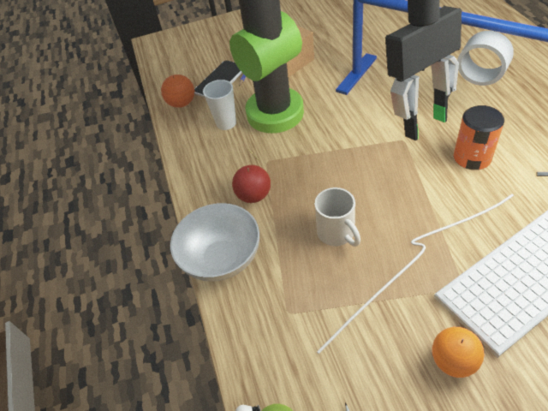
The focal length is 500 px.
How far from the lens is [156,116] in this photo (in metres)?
1.208

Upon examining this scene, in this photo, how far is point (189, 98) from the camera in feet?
3.888

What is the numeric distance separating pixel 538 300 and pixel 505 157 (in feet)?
1.092

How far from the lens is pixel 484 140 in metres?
0.921

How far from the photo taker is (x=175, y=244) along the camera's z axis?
0.898 metres

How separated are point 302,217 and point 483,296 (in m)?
0.347

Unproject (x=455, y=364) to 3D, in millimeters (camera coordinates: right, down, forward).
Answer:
(256, 223, 697)

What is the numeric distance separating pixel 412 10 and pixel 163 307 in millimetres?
1300

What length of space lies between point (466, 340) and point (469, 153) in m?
0.398

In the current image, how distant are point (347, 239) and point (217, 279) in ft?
0.793

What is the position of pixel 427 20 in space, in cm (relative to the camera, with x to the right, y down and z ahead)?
(20.9, -25.2, 67.6)

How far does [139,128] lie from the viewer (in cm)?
228.7

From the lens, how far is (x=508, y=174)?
0.972 meters

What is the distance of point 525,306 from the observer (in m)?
0.779

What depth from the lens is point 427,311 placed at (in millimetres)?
809

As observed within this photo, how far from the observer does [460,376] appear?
70.8cm

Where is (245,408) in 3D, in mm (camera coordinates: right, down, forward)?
(-42, 296, 721)
